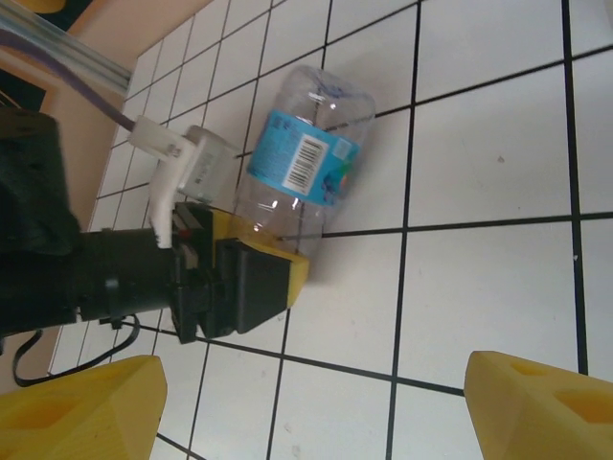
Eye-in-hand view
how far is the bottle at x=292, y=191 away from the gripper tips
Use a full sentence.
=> Measured at the fingertips, my distance to the bottle is 7 inches.
